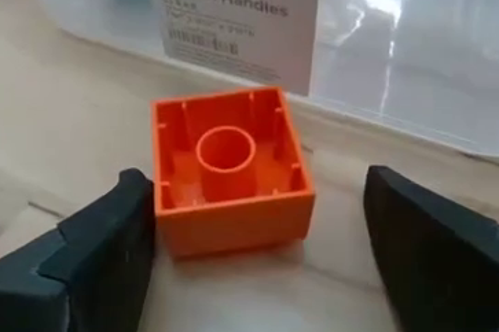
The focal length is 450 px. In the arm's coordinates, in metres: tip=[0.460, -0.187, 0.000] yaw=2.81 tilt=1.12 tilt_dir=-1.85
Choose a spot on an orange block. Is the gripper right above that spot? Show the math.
Orange block: at (231, 172)
Spot straight below the gripper: (262, 192)
Offset right in the picture ≈ -0.006 m
Offset up in the picture ≈ -0.004 m
Picture right, in the arm's axes = (cos(yaw), sin(yaw)) = (cos(2.81), sin(2.81)) = (-0.946, 0.326)
Picture up, in the arm's axes = (-sin(yaw), cos(yaw)) = (-0.326, -0.946)
Move = offset right × picture right + offset up × picture up = -0.006 × (-0.946, 0.326) + (-0.004) × (-0.326, -0.946) = (0.007, 0.002) m
Goal = tip + move = (0.460, -0.187) + (0.007, 0.002) = (0.467, -0.185) m
Length of the move = √(0.007² + 0.002²) = 0.007 m
Lined up (within 0.02 m)? 0.007 < 0.02, so yes
